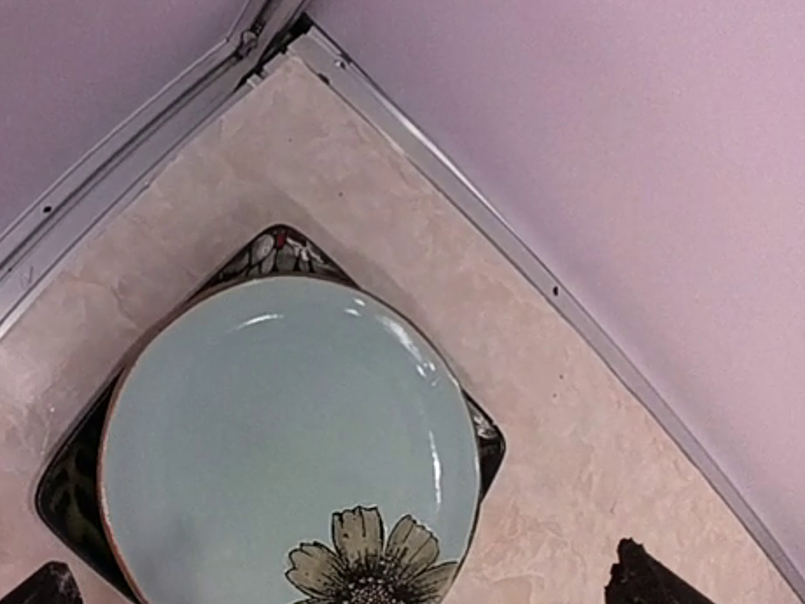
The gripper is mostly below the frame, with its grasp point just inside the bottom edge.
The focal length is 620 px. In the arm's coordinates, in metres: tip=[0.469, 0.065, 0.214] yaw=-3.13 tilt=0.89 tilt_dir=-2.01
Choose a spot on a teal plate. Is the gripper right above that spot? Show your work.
Teal plate: at (289, 464)
Where the gripper would land: (147, 529)
Gap right in the picture ≈ 0.071 m
Gap up in the picture ≈ 0.031 m
Picture right, in the arm's axes = (cos(yaw), sin(yaw)) = (cos(-3.13), sin(-3.13)) = (-1.000, -0.012)
Picture up, in the arm's axes = (-sin(yaw), cos(yaw)) = (0.012, -1.000)
Move = gap right * picture right + gap up * picture up = 0.071 * (-1.000, -0.012) + 0.031 * (0.012, -1.000) = (-0.071, -0.032) m
Target = tip + move = (0.469, 0.065) + (-0.071, -0.032) = (0.398, 0.033) m
Length of the move = sqrt((-0.071)^2 + (-0.032)^2) = 0.078 m
Lined up (within 0.02 m)? 0.078 >= 0.02, so no
